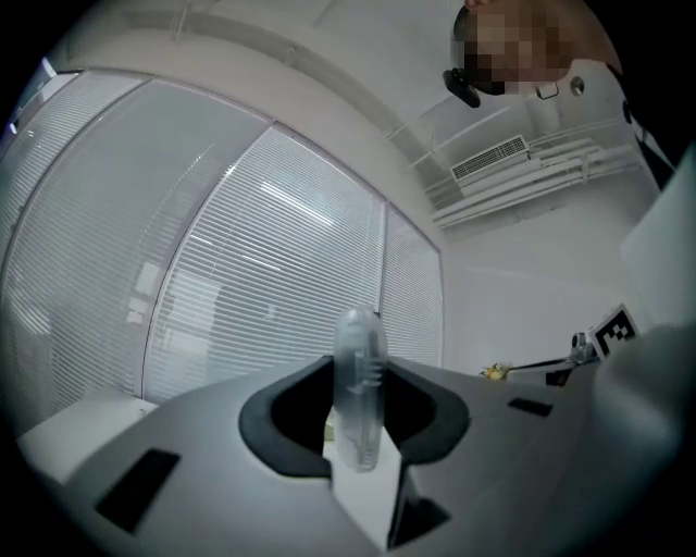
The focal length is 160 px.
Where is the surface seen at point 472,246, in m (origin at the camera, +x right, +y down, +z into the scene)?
(1.426, -0.392, 1.612)

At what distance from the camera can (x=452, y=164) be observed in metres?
1.445

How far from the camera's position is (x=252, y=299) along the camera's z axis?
0.557 metres

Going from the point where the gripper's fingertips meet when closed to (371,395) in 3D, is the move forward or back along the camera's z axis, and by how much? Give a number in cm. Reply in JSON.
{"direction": "back", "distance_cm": 3.3}

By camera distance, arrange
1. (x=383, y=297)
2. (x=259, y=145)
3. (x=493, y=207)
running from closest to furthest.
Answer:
1. (x=259, y=145)
2. (x=383, y=297)
3. (x=493, y=207)

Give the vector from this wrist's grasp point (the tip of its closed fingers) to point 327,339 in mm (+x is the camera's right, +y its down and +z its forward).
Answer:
(-105, 223, 619)

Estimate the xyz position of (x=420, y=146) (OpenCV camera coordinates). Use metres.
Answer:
(0.766, -1.441, 1.387)

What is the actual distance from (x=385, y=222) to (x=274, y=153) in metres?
0.835

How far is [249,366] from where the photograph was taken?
50.5 centimetres

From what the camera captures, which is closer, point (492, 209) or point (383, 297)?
point (383, 297)

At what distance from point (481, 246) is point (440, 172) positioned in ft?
3.210

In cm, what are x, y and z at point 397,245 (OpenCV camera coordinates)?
(37.0, -26.7, 120.5)

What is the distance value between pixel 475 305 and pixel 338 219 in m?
1.590

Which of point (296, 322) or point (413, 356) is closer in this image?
point (296, 322)

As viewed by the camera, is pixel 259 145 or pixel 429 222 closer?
pixel 259 145

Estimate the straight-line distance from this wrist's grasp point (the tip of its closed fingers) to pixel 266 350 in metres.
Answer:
0.589

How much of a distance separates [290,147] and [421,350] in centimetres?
168.3

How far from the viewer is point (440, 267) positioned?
1.663m

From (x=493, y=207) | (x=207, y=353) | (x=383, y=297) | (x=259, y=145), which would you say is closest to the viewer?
(x=207, y=353)

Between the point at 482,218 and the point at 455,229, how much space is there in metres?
0.361

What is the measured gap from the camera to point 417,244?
4.608ft

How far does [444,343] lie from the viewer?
4.910 feet

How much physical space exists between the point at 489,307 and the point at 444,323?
497 millimetres

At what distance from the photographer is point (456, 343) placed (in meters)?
1.471

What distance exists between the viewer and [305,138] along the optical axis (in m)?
0.792

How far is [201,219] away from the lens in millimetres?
462

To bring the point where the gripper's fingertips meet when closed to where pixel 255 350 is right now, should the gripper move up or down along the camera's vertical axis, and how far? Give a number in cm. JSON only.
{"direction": "down", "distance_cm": 20.7}
